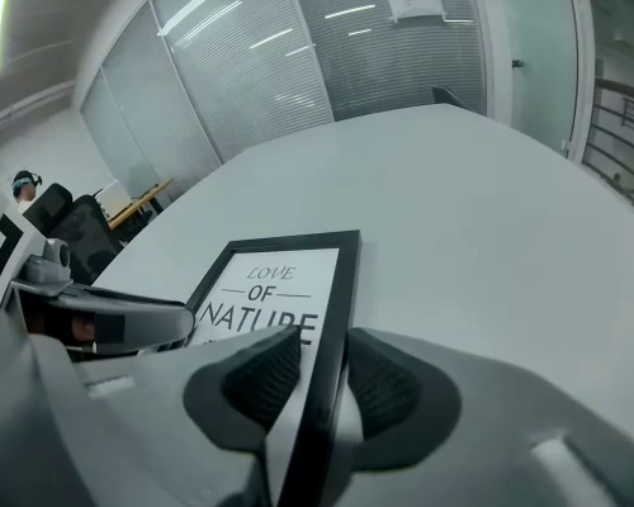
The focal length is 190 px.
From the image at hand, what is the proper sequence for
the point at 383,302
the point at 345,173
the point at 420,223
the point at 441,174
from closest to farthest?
the point at 383,302 → the point at 420,223 → the point at 441,174 → the point at 345,173

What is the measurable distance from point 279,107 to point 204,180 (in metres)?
0.942

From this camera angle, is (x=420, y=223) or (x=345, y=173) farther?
(x=345, y=173)

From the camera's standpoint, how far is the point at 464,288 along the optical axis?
0.120 metres

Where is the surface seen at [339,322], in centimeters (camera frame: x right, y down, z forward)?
(1.5, 4.6, 12.6)

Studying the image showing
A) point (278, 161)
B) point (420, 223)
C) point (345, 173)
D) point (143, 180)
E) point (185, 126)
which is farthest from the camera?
point (143, 180)

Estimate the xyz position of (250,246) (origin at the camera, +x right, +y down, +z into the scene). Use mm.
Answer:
(-70, -7, 197)

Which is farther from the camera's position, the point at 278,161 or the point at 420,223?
the point at 278,161

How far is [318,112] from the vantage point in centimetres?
115.5

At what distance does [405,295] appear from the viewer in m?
0.134

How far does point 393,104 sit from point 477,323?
1.447 metres

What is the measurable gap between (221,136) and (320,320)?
1.872 metres

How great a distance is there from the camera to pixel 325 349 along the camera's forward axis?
11.9 centimetres

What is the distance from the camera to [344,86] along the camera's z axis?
997mm

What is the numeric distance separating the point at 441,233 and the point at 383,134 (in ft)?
1.277

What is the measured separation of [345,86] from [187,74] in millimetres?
1329

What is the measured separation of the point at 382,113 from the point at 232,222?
0.747m

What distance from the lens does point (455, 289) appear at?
12.2 centimetres

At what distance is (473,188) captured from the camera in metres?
0.186

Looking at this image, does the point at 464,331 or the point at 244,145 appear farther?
the point at 244,145

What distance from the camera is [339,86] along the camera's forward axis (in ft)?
3.287

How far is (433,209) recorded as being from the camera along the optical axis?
0.185 m

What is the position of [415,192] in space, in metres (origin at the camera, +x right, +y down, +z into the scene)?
(0.122, -0.075, 0.216)
